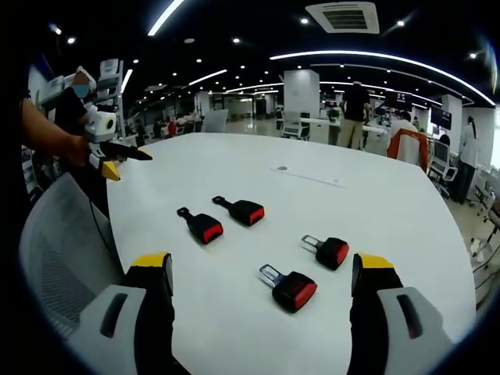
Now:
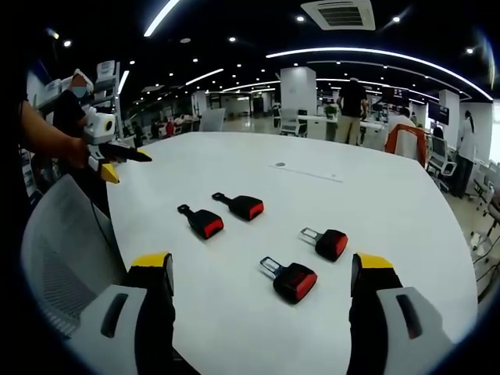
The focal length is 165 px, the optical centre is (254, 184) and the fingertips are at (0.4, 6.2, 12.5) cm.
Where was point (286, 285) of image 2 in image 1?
[285, 294]
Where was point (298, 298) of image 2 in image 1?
[296, 308]
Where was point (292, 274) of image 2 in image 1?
[292, 283]
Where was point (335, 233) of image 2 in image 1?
[336, 242]
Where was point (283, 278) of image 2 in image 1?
[282, 287]
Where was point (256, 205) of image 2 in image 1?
[257, 211]
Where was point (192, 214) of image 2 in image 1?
[192, 218]
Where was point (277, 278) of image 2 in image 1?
[276, 287]
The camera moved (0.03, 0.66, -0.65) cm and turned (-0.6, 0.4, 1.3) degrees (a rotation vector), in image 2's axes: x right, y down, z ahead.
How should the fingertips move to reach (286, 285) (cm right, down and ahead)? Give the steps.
Same point in image 1: (285, 294)
Lens distortion: too large to triangulate
Depth by eye ≈ 18.2 cm
Right of the camera ≈ 4.1 cm
Down from the camera ≈ 13.1 cm
From the fingertips = (right, down, depth) - fingertips = (4.1, 13.1, 18.2) - (0.4, 6.2, 12.5) = (3.7, 6.9, 5.7) cm
Is that point where the fingertips would close? no
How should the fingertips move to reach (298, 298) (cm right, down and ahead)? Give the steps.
Same point in image 1: (296, 308)
Lens distortion: too large to triangulate
Depth by eye ≈ 17.1 cm
Right of the camera ≈ 5.6 cm
Down from the camera ≈ 14.9 cm
From the fingertips = (right, down, depth) - fingertips = (5.6, 14.9, 17.1) - (0.4, 6.2, 12.5) = (5.2, 8.7, 4.6) cm
Is that point where the fingertips would close? no
